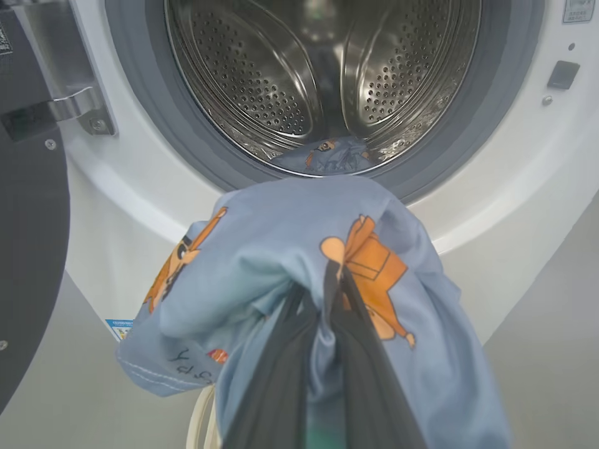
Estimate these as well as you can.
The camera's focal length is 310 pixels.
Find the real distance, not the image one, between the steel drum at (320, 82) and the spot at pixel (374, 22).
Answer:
around 130 millimetres
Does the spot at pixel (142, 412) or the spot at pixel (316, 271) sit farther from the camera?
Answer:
the spot at pixel (142, 412)
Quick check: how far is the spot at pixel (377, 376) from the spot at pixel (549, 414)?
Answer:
around 596 millimetres
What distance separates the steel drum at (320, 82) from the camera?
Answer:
around 564 millimetres
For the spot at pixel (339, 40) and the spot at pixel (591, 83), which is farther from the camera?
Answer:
the spot at pixel (339, 40)
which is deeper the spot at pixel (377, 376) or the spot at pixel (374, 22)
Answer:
the spot at pixel (374, 22)
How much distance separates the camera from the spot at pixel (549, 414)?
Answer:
around 424 millimetres
